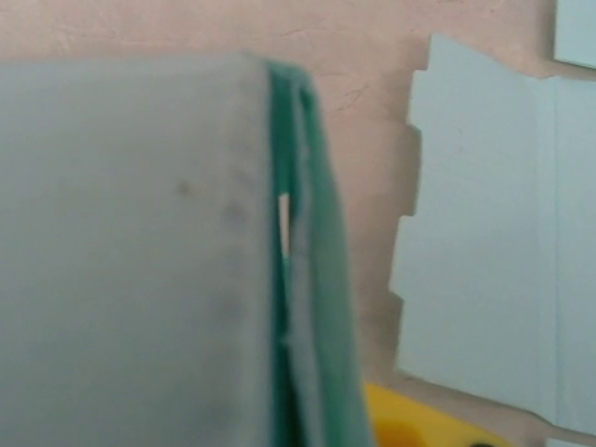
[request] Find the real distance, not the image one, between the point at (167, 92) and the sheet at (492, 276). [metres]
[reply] 0.103 metres.
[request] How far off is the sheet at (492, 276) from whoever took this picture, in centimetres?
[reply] 12.8 centimetres.
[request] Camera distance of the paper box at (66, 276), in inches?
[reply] 4.7 inches.
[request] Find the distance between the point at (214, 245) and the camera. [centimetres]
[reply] 12.0 centimetres.
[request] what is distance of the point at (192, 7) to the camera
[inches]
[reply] 6.6 inches.
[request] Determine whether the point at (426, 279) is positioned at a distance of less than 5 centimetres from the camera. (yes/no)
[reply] No.
